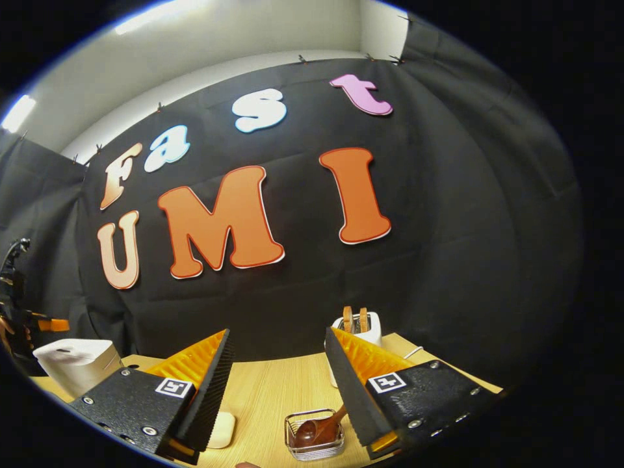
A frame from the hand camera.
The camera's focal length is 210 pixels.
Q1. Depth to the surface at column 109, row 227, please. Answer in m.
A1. 0.56 meters

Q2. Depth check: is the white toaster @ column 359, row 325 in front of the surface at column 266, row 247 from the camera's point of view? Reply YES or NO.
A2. YES

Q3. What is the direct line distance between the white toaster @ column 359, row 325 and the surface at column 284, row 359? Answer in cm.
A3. 32 centimeters

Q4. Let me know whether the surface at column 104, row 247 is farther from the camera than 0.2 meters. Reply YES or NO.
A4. YES

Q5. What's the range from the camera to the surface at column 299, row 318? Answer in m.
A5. 0.58 meters

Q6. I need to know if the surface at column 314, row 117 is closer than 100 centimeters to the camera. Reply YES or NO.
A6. YES

